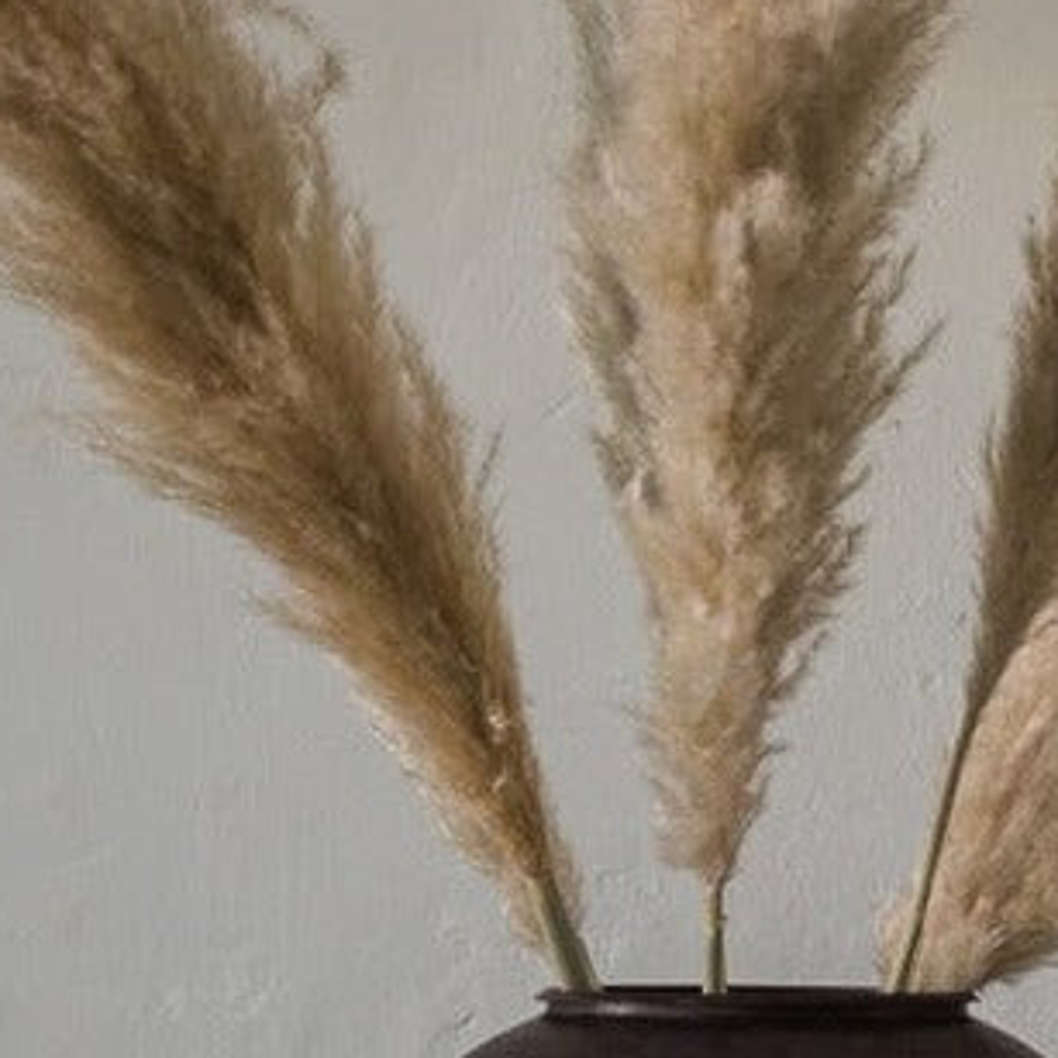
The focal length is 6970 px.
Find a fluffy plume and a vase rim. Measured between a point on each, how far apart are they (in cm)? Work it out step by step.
Fluffy plume: pixel (763, 15), depth: about 203.9 cm
Vase rim: pixel (753, 1008), depth: about 211.4 cm
Offset in the image plane: about 29.5 cm
Depth offset = 211.4 - 203.9 = 7.5 cm
Straight-line distance = sqrt(offset in the image plane^2 + depth offset^2) = sqrt(29.5^2 + 7.5^2) = 30.4 cm
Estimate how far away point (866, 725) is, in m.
2.45
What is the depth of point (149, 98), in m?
2.06
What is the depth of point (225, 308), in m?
2.08
